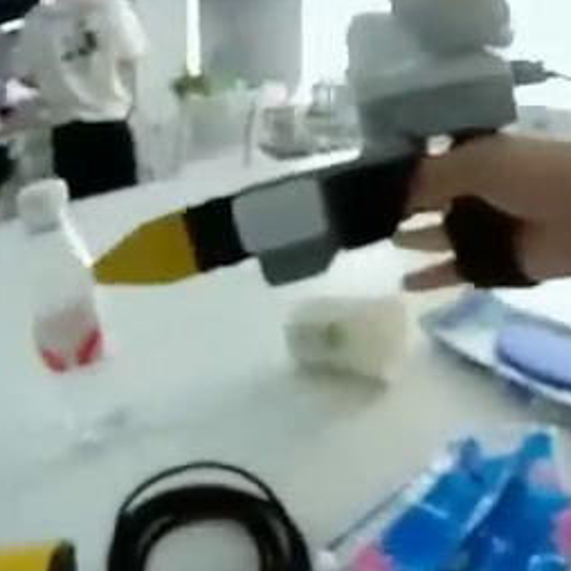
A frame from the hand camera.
[request] Which way would a fan aimed from the small pale block at pixel column 349, row 333 at the blue printed packet at pixel column 477, row 549 push the air, right or left as seen by the camera?
[reply] right
[request] If you counted objects on each side of the photo's vertical midline, which side's count, left or right, would include the flat tray at pixel column 545, row 358?
[reply] right
[request] Would the lens need a shorter focus distance for the small pale block at pixel column 349, row 333 than for the blue printed packet at pixel column 477, row 549?
[reply] no
[request] Is the blue printed packet at pixel column 477, row 549's pixel column index in the image lower than the small pale block at pixel column 349, row 333's?
[reply] no
[request] If the small pale block at pixel column 349, row 333 were perfectly sharp in this shot, would any blur on the blue printed packet at pixel column 477, row 549 come from it being in front of the focus or behind the focus?
[reply] in front of the focus
